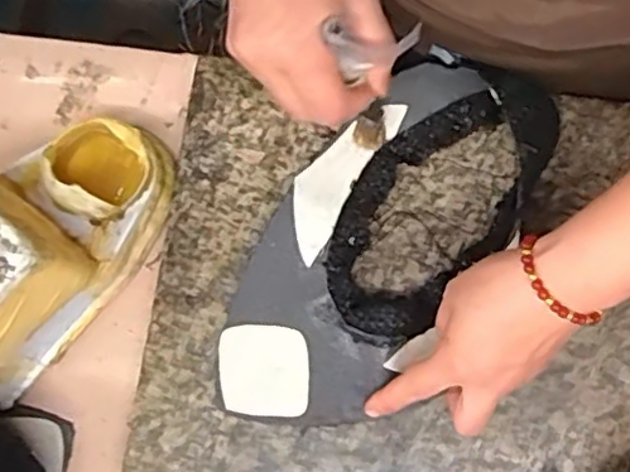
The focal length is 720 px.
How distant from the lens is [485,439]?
46.0cm

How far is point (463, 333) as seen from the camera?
0.40 meters

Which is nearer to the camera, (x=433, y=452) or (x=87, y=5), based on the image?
(x=433, y=452)

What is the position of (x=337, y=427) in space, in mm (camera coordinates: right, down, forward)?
(17, 124, 474)

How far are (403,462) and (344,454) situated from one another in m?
0.04

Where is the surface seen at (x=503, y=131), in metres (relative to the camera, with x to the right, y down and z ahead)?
(0.133, -0.073, 0.496)

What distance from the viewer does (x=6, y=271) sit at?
41.9 cm

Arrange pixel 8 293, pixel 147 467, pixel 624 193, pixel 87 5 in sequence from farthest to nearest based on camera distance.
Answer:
pixel 87 5 > pixel 147 467 > pixel 8 293 > pixel 624 193

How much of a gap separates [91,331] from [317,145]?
0.670 feet

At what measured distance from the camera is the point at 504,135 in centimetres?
49.5

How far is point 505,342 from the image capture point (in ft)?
1.28

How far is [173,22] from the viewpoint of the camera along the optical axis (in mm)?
1376

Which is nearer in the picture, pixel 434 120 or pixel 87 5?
pixel 434 120

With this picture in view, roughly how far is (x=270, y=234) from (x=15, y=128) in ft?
0.72

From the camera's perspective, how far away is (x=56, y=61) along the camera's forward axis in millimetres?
570

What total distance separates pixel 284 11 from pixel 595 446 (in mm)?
328

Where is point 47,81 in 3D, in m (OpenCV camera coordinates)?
(-0.197, -0.116, 0.569)

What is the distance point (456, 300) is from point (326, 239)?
114 millimetres

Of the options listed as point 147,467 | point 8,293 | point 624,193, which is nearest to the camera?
point 624,193

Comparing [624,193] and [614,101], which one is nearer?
[624,193]

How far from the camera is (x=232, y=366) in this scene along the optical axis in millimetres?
485

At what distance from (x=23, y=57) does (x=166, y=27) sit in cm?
84.0

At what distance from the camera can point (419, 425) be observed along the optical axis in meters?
0.47
